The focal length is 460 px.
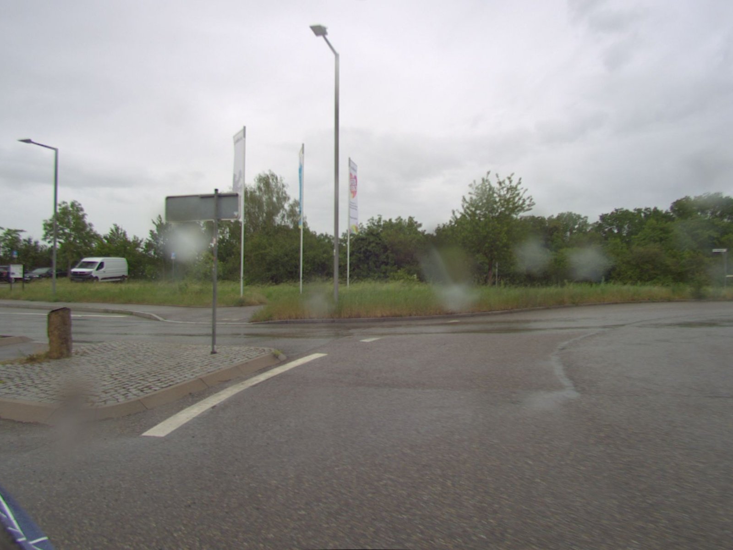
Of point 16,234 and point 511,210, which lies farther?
point 16,234

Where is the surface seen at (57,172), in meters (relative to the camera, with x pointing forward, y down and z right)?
(25.04, -5.52, -16.99)

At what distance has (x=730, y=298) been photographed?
1869cm

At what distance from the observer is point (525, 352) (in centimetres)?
782

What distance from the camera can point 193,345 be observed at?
9829 mm

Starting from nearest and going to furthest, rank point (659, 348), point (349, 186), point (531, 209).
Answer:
1. point (659, 348)
2. point (349, 186)
3. point (531, 209)

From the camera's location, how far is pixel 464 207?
28099 mm

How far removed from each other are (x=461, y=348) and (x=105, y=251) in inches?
1897

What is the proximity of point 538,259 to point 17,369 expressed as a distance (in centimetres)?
5491

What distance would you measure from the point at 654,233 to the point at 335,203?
238 feet

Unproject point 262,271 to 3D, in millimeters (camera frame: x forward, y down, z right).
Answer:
(39431, -349, -9004)

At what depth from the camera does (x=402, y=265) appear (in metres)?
52.9

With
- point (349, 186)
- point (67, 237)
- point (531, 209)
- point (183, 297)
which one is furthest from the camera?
point (67, 237)

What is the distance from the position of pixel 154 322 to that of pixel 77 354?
7195 mm

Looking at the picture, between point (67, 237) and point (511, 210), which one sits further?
point (67, 237)

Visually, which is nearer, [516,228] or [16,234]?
[516,228]

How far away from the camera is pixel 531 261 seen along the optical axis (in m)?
55.0

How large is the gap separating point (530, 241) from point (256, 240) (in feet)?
77.6

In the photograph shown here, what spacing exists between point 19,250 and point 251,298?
145 feet

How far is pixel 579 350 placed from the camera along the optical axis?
25.9 ft

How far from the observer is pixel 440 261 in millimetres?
51673

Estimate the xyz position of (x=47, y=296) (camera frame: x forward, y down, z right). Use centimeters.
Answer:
(2567, 119, -1800)

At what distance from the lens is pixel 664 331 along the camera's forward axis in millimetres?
9806
